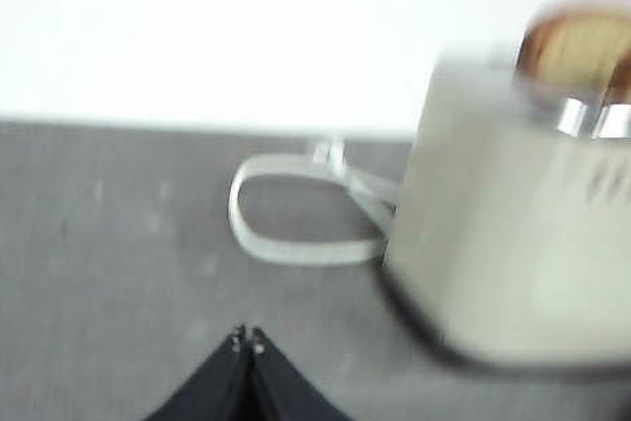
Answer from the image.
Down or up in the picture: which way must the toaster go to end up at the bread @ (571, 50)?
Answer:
Up
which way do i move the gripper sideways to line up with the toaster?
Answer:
Right
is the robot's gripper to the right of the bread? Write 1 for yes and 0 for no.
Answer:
0
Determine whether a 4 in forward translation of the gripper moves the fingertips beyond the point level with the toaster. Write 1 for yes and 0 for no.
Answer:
0
